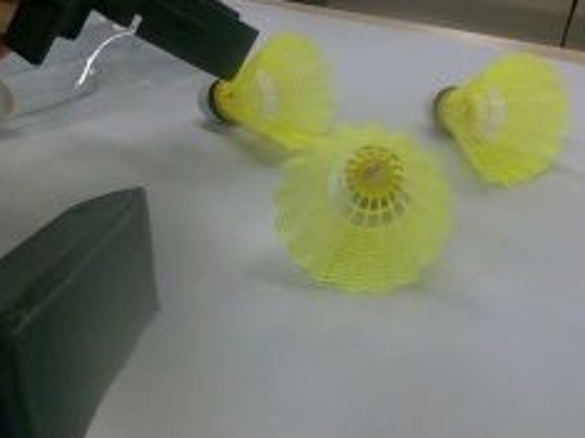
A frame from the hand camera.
### Estimate the distance between the camera and the yellow plastic shuttlecock located at (364,192).
approx. 25 centimetres

### Width of the yellow plastic shuttlecock located at (364,192) please.
approx. 6 centimetres

